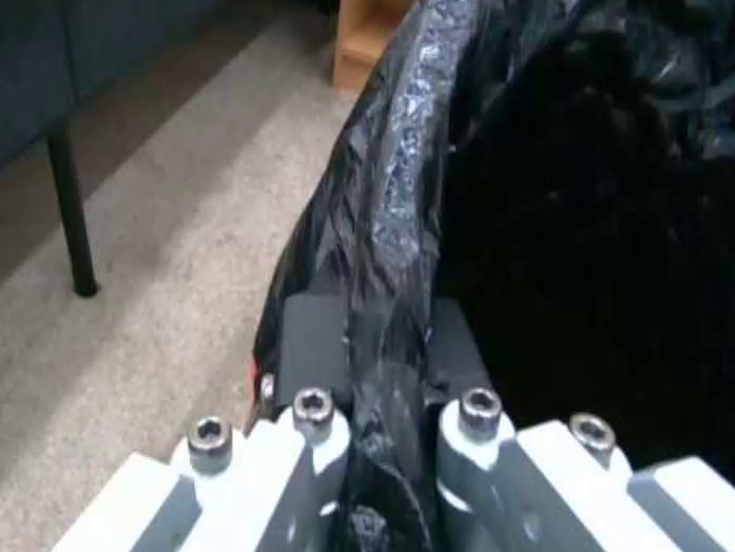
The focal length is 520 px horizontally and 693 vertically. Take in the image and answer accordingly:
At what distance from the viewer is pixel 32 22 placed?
414mm

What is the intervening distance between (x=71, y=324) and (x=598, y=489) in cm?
62.9

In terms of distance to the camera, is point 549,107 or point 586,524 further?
point 549,107

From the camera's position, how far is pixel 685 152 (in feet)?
0.618

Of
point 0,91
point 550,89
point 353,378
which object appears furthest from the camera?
point 0,91

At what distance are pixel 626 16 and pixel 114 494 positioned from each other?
17.1 centimetres

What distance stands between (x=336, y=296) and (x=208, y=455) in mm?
42

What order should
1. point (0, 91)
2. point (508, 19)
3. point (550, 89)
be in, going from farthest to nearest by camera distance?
point (0, 91)
point (550, 89)
point (508, 19)

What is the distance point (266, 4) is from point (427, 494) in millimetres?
1375

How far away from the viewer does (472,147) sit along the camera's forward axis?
16.2 cm

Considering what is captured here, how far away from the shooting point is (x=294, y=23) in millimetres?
1273

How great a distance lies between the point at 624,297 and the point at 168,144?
0.787 metres

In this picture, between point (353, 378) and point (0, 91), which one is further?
point (0, 91)

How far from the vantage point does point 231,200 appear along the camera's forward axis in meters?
0.776

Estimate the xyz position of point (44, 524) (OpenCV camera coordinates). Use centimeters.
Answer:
(-28.7, 16.6, 42.6)

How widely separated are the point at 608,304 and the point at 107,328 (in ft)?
1.781

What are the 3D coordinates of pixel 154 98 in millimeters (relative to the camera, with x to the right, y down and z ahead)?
(-400, -249, 934)

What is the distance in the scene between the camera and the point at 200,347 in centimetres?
58.5

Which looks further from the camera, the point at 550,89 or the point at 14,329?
the point at 14,329

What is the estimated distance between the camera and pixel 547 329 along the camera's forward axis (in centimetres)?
22.3

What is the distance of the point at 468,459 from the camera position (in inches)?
3.39

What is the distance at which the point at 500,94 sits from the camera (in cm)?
15.4

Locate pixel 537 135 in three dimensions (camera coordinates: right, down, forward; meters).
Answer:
(0.058, -0.036, 0.185)
